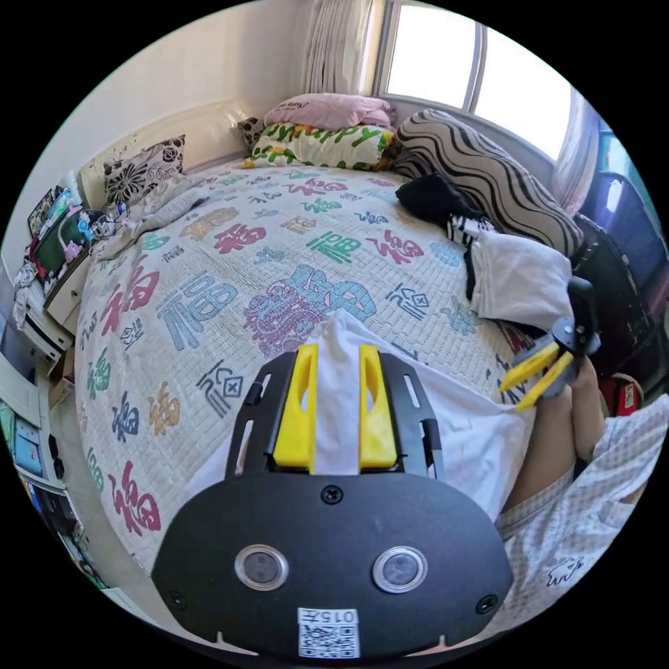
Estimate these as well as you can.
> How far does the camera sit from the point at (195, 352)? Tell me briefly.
Estimated at 0.24 m.
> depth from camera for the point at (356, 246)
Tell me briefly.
About 0.38 m from the camera.
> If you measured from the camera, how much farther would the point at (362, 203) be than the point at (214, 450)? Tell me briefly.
Estimated 0.33 m.
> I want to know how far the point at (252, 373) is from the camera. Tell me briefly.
Roughly 0.23 m from the viewpoint.
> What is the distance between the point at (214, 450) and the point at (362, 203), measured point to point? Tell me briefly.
They're about 0.67 m apart.
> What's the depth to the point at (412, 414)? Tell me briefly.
Looks like 0.07 m.
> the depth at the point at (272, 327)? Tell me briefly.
About 0.27 m from the camera.
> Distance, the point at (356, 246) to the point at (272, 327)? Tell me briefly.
Just about 0.25 m.
